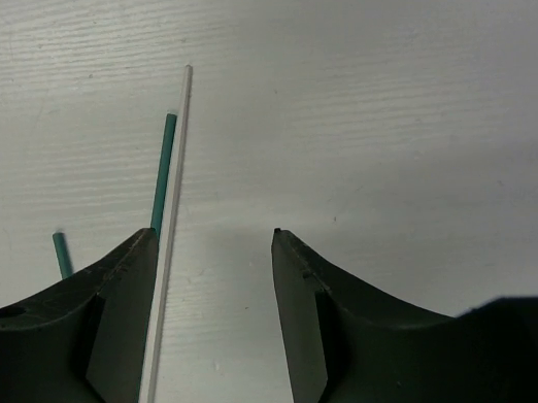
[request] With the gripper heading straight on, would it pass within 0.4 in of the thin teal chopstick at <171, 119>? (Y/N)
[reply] N
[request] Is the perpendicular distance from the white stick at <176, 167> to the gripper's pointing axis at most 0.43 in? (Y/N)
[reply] N
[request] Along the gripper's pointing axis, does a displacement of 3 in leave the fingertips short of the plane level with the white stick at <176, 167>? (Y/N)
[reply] N
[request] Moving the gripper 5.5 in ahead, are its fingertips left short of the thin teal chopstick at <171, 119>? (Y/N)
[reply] N
